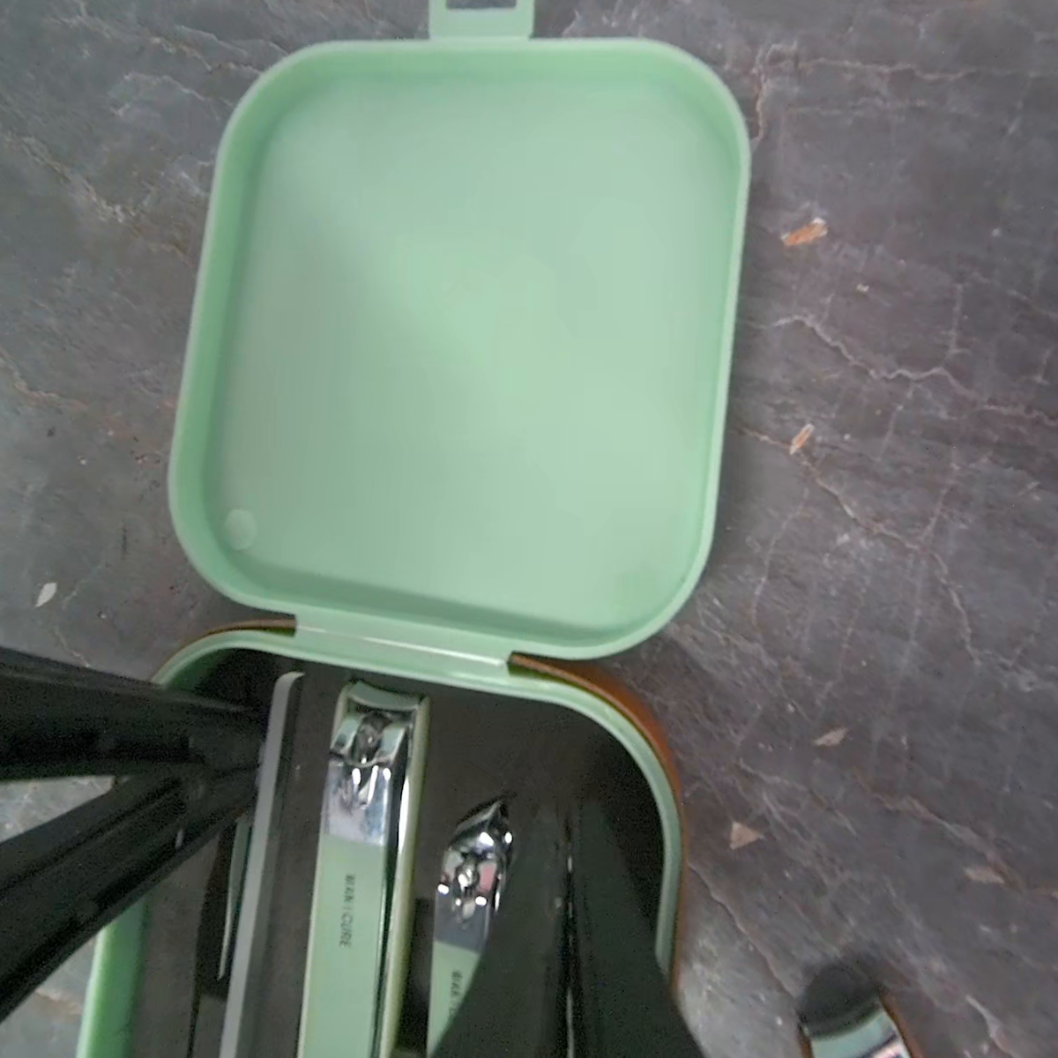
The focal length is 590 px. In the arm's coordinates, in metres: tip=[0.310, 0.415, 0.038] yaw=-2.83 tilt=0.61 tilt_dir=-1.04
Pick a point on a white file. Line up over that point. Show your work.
White file: at (265, 810)
Where the gripper would land: (592, 800)
Offset right in the picture ≈ -0.066 m
Offset up in the picture ≈ -0.002 m
Picture right, in the arm's axes = (cos(yaw), sin(yaw)) = (cos(-2.83), sin(-2.83)) = (-0.952, -0.307)
Picture up, in the arm's axes = (-sin(yaw), cos(yaw)) = (0.307, -0.952)
Move = offset right × picture right + offset up × picture up = -0.066 × (-0.952, -0.307) + (-0.002) × (0.307, -0.952) = (0.062, 0.022) m
New position = tip + move = (0.310, 0.415) + (0.062, 0.022) = (0.372, 0.437) m
Length of the move = √(0.062² + 0.022²) = 0.066 m
Lined up before the move (within 0.02 m)? 0.066 ≥ 0.02, so no
